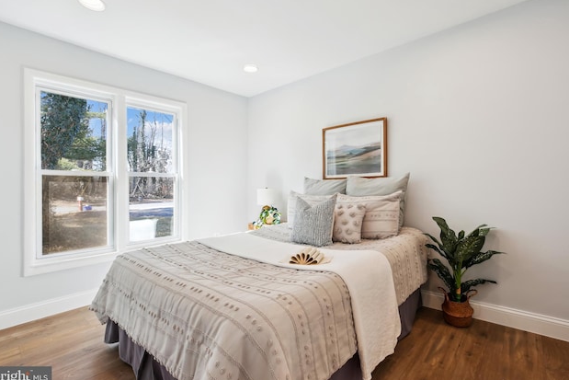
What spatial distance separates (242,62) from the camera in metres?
3.15

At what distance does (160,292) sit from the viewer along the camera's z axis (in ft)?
4.73

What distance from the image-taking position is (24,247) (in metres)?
2.46

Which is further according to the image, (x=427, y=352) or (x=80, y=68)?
(x=80, y=68)

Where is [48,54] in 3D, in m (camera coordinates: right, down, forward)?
(-2.26, -1.29, 2.59)

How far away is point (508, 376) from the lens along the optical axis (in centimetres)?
168

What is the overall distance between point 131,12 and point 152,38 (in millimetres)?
393

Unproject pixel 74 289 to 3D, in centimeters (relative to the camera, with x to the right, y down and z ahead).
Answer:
(-213, 101, 275)

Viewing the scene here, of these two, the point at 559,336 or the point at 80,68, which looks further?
the point at 80,68

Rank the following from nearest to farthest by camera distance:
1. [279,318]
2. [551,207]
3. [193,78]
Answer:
[279,318] < [551,207] < [193,78]

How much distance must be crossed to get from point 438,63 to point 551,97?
910 mm

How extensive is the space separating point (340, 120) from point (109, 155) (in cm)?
271

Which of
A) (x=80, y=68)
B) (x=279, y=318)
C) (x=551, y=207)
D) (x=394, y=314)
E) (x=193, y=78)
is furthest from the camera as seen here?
(x=193, y=78)

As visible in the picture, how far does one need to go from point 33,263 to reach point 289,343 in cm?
277

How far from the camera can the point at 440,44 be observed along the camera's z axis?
8.54 feet

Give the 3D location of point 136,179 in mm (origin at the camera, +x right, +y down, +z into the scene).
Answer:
(-1802, -121, 3301)

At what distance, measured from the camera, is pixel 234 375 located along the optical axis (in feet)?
3.24

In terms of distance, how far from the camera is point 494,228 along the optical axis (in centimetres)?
235

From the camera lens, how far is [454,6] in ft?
7.34

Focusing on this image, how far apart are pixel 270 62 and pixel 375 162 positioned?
5.46 ft

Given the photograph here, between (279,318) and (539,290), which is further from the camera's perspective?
(539,290)

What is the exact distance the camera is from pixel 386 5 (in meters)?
2.20

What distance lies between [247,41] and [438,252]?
2665mm
